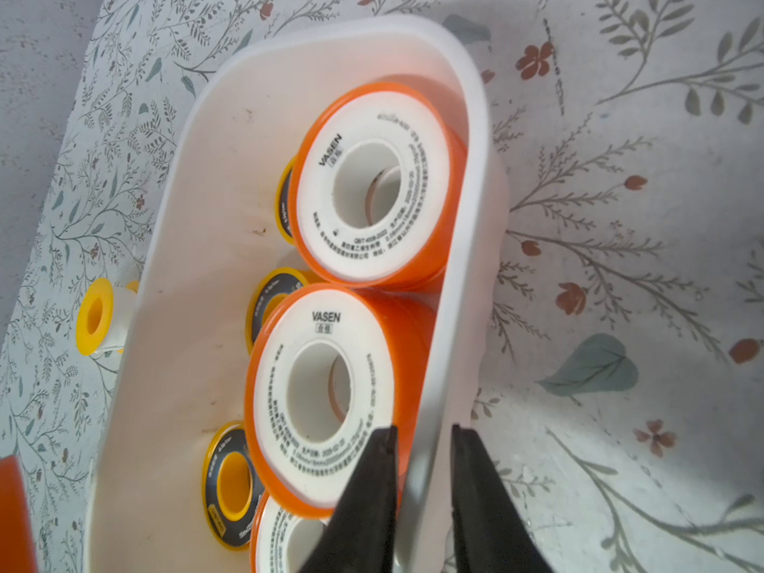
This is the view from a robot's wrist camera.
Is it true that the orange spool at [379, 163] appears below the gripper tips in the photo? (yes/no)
no

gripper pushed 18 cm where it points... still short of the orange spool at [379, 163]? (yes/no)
no

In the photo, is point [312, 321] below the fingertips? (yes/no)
no

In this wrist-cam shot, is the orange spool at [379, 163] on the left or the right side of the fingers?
left

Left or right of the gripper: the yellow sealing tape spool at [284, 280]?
left

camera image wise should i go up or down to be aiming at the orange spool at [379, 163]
up

